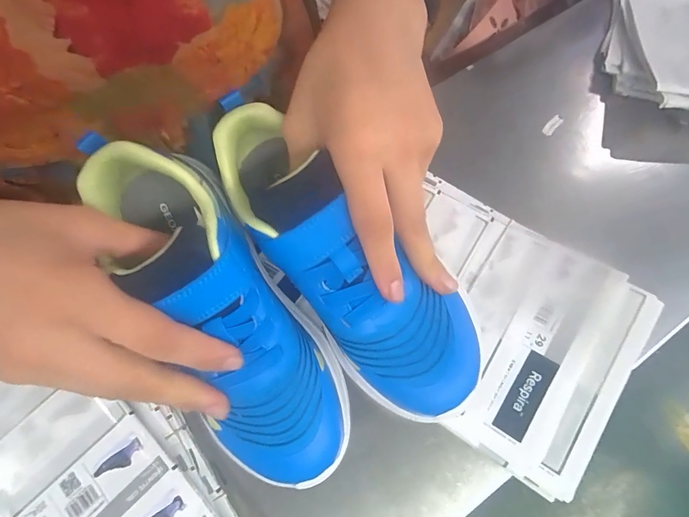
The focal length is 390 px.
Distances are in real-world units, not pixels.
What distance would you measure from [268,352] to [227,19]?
0.165 meters

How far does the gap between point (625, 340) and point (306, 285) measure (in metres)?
0.204

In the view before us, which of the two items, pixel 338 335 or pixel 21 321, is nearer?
pixel 21 321

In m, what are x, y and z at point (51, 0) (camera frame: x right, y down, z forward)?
(-0.112, -0.099, 0.151)

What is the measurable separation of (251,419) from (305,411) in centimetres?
3.0

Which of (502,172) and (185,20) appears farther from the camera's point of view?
(502,172)

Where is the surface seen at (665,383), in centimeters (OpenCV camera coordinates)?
(26.6, 10.4, 32.8)

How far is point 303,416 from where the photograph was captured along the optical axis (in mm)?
221

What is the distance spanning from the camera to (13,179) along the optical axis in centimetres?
22.5

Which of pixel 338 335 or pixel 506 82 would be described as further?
pixel 506 82

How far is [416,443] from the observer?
0.250 meters

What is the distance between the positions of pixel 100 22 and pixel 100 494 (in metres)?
0.246

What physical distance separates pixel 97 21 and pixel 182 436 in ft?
0.738

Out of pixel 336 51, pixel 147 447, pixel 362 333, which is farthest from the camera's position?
pixel 147 447

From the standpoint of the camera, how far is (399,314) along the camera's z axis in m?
0.218

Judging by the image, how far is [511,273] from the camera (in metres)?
0.269

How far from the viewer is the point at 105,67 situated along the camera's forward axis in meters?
0.178

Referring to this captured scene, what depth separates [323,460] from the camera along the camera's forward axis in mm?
223

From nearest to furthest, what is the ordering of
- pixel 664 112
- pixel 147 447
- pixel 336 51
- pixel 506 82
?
pixel 336 51
pixel 147 447
pixel 664 112
pixel 506 82

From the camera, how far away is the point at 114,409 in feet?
0.796

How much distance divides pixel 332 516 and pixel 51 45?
0.908 ft

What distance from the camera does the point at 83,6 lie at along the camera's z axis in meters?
0.157

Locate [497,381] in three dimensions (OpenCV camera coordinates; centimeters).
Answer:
(9.6, 7.7, 24.8)
